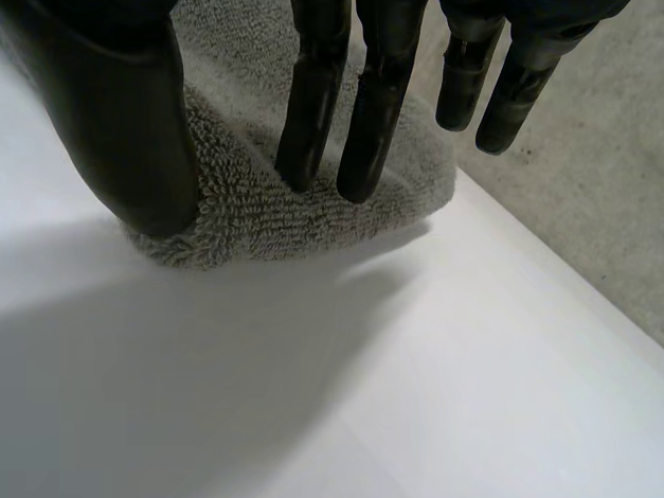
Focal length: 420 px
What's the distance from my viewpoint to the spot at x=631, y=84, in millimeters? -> The camera is 505 mm from the spot at x=631, y=84.
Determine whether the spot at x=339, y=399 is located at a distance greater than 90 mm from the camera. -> Yep
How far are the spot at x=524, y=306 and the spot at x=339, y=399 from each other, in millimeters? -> Around 253 mm.
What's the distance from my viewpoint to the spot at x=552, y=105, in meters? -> The spot at x=552, y=105 sits about 0.549 m away.
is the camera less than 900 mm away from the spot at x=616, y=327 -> Yep
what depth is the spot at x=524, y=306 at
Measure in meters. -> 0.388 m, roughly.
